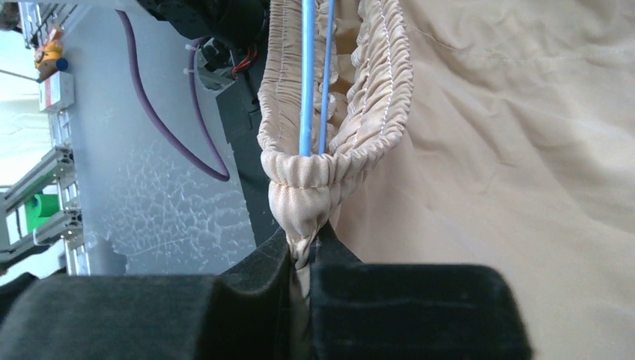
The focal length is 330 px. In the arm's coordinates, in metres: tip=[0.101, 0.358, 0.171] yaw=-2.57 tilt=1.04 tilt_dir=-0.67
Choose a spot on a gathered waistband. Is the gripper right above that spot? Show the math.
Gathered waistband: pixel (307, 188)
Where the gripper would land: (407, 213)
Offset right in the picture: about 0.024 m (measured in the arm's xy plane; from this camera angle, the point appears left of the landing spot)
Offset up in the picture: about 0.011 m
Picture right, in the arm's axes = (cos(yaw), sin(yaw)) = (cos(-2.57), sin(-2.57)) = (-0.841, -0.541)
Picture up, in the arm's axes = (-sin(yaw), cos(yaw)) = (0.541, -0.841)
Move = offset right * picture right + offset up * picture up = 0.024 * (-0.841, -0.541) + 0.011 * (0.541, -0.841) = (-0.014, -0.022) m
Target = tip + move = (0.101, 0.358) + (-0.014, -0.022) = (0.087, 0.336) m
Length of the move = sqrt((-0.014)^2 + (-0.022)^2) = 0.026 m
Lined up (within 0.02 m)? 0.026 >= 0.02, so no
